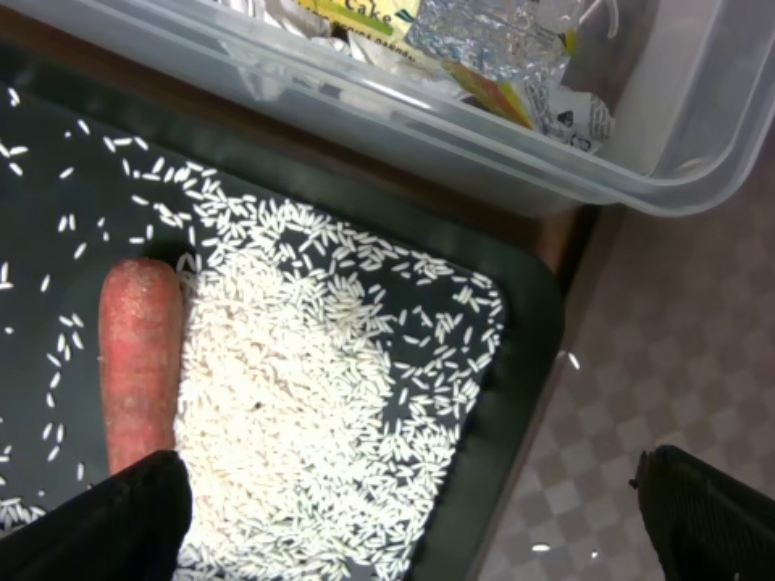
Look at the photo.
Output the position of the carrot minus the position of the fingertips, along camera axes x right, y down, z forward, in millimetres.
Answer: (-92, -29, 83)
